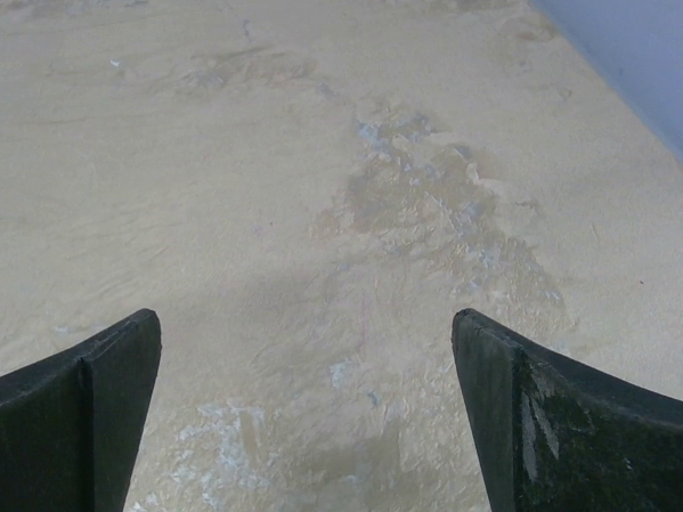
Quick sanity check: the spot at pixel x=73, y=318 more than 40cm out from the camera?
Nope.
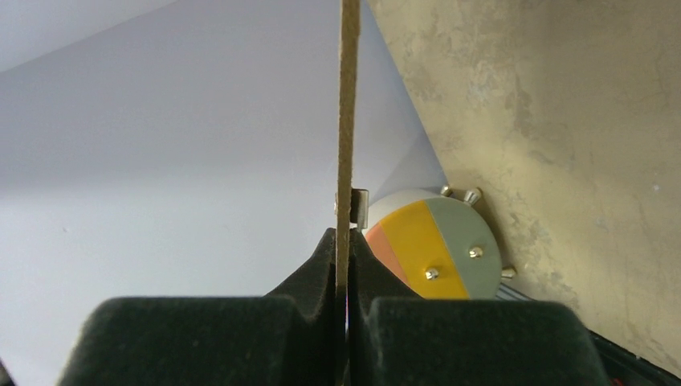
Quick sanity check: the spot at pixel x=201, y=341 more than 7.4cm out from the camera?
Nope.
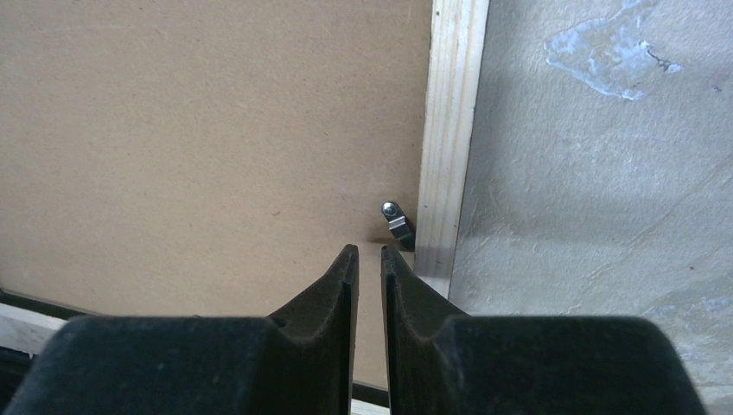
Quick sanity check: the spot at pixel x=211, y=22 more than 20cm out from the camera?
Nope.
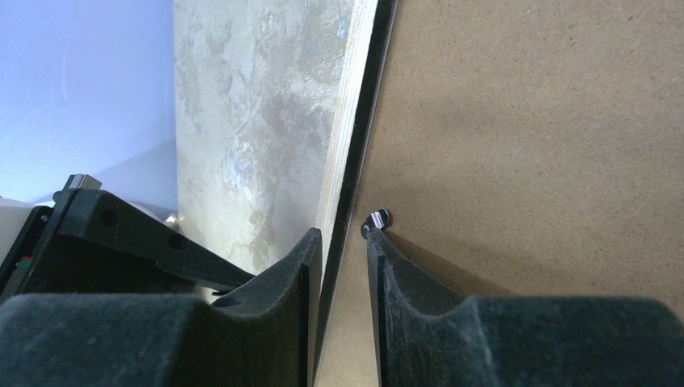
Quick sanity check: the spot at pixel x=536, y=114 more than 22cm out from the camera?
Nope.
